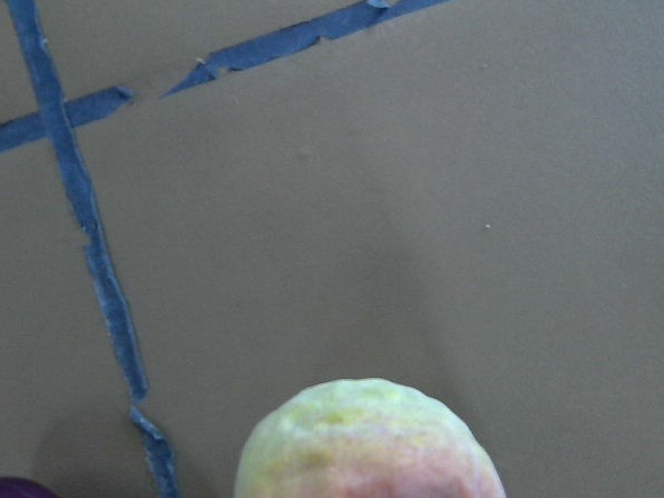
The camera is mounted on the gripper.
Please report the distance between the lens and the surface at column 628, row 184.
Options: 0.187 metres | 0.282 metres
0.187 metres
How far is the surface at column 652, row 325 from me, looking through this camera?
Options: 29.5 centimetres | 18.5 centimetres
18.5 centimetres
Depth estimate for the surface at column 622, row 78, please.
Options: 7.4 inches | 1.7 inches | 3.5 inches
7.4 inches
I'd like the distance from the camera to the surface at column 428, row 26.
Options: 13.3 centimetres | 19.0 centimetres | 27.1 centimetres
19.0 centimetres
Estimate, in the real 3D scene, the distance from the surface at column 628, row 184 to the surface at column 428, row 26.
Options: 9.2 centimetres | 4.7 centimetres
9.2 centimetres
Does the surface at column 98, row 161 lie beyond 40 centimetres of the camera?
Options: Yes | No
No
